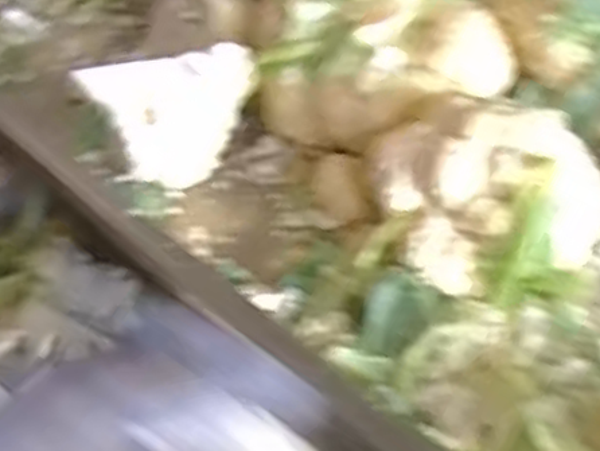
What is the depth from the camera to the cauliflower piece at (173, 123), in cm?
66.9
